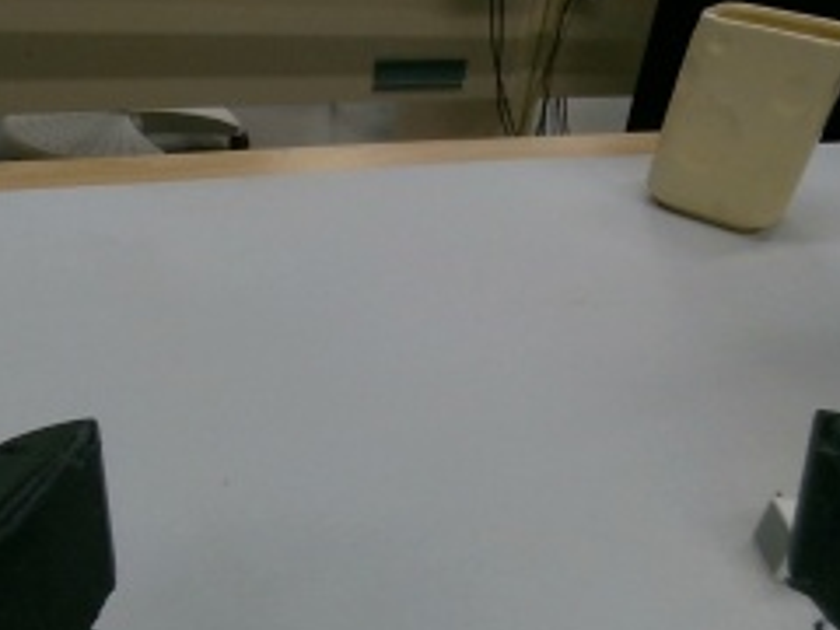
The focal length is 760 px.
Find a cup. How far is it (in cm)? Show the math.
Location: (771, 57)
Edges: (677, 88), (820, 136)
Span in pixels = sqrt((820 - 677)**2 + (136 - 88)**2) = 151 px
Actual span ~ 8.2 cm
Depth = focal length * actual span / span in pixels = 760 * 8.2 / 151 = 41.3 cm
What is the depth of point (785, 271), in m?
0.421
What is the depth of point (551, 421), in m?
0.291
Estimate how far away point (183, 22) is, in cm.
134.9
